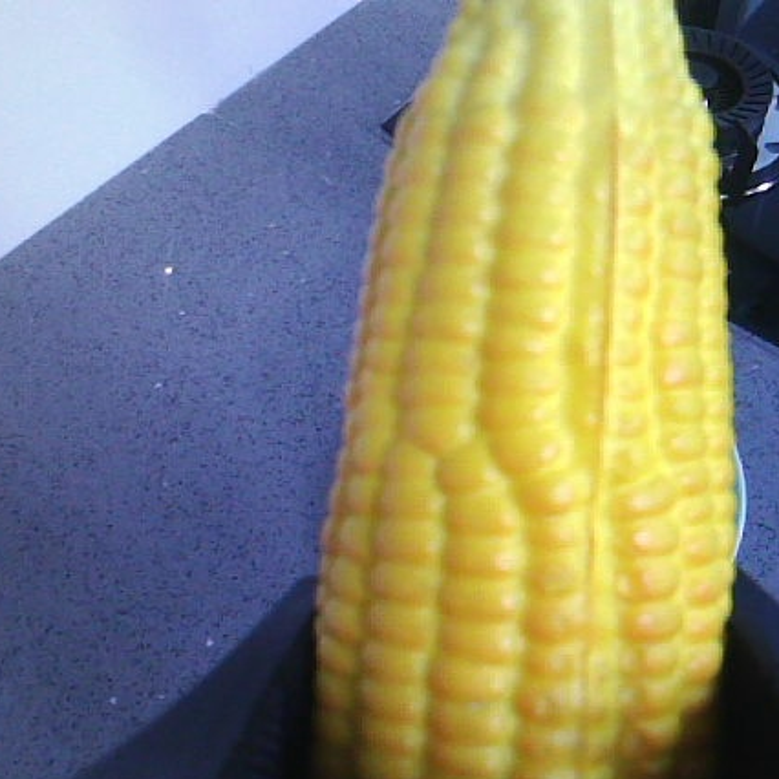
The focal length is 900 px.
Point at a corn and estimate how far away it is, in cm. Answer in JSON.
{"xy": [527, 571], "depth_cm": 8.4}
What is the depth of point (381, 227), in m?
0.096
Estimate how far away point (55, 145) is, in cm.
54.5
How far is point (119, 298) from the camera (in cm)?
54.1
